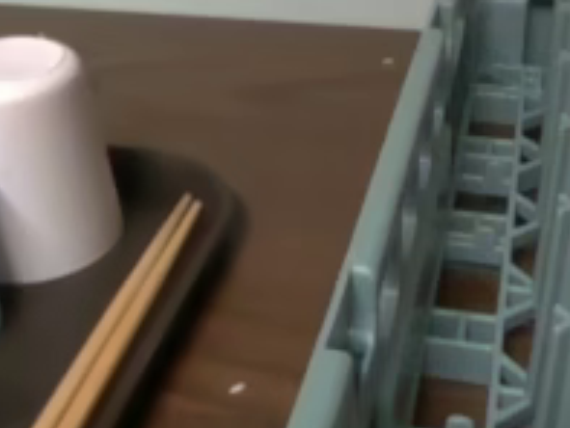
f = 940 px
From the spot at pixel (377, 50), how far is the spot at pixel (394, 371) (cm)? Around 35.4 cm, point to point.
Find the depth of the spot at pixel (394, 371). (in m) I'd say 0.263 m.
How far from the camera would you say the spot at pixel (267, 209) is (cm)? The spot at pixel (267, 209) sits about 44.0 cm away.
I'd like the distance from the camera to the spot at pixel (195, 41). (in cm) Depth: 59.9 cm.
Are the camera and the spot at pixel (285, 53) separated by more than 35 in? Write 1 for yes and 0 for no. 0
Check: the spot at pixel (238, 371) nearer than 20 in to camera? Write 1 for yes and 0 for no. 1
